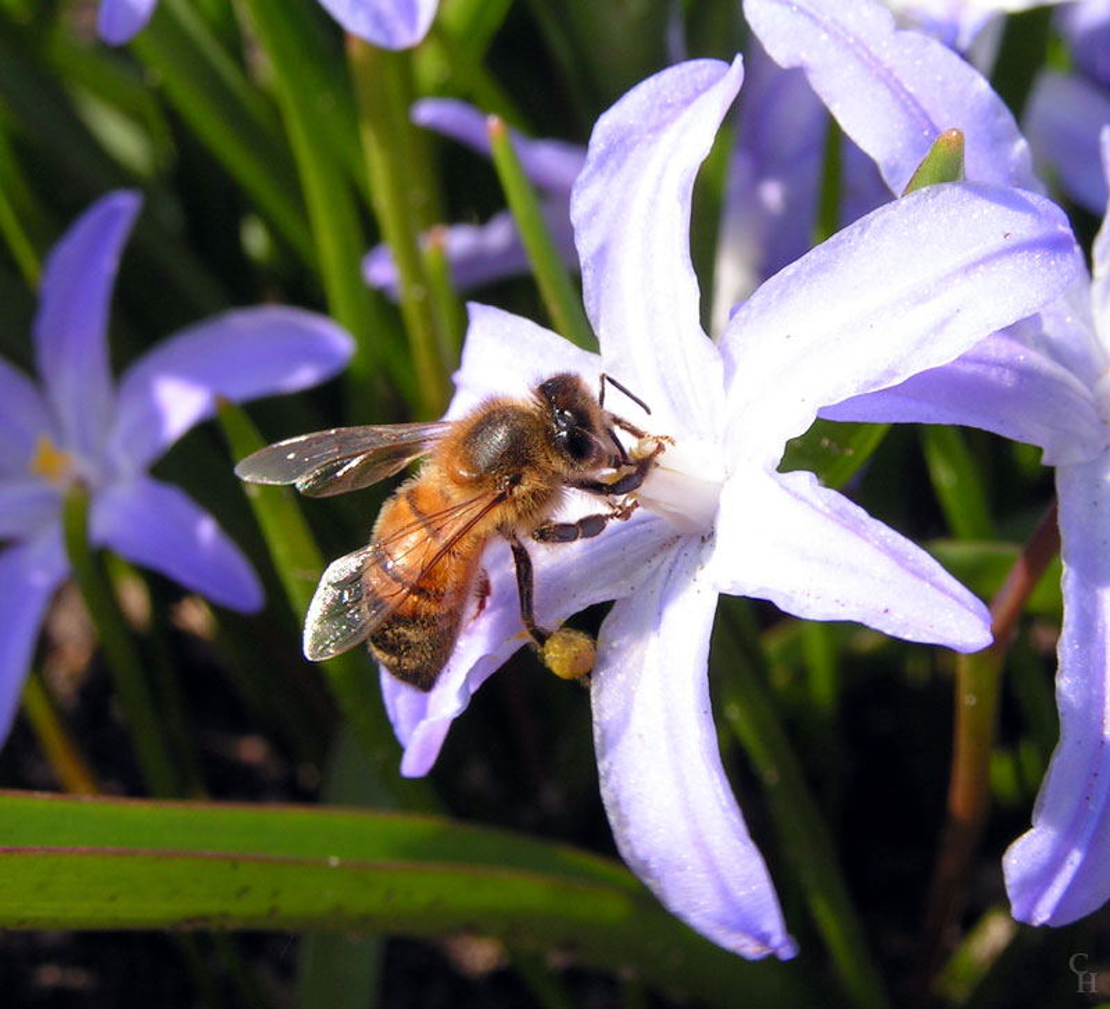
> The star-shaped flower at pixel (729, 468) less wide than 0.01 m?
nope
> What distance separates the green leaf at pixel (539, 240) from the camera (m)?
0.088 m
> The star-shaped flower at pixel (729, 468) to the honey bee at pixel (455, 514), how far (m)?
0.011 m
